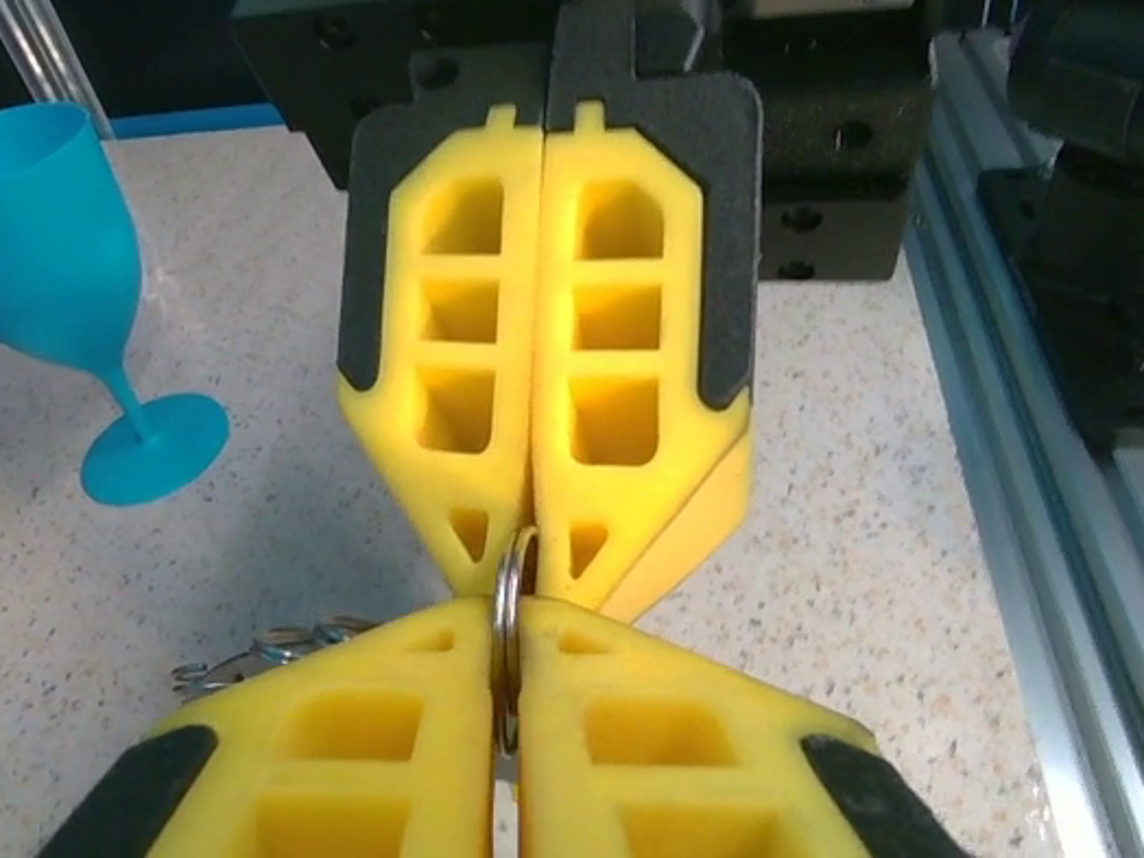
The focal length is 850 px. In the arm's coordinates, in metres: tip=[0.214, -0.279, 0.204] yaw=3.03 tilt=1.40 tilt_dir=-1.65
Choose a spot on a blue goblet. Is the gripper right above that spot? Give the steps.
Blue goblet: at (7, 208)
Where the gripper would land: (507, 645)
Gap right in the image: about -0.186 m
Gap up in the image: about 0.208 m
Image right, in the arm's axes = (cos(yaw), sin(yaw)) = (cos(3.03), sin(3.03)) = (-0.994, 0.111)
Image up, in the arm's axes = (-sin(yaw), cos(yaw)) = (-0.111, -0.994)
Move = gap right * image right + gap up * image up = -0.186 * (-0.994, 0.111) + 0.208 * (-0.111, -0.994) = (0.162, -0.227) m
Goal = tip + move = (0.214, -0.279) + (0.162, -0.227) = (0.376, -0.506) m
Length of the move = sqrt(0.162^2 + (-0.227)^2) = 0.279 m
Lined up (within 0.02 m)? 0.279 >= 0.02, so no
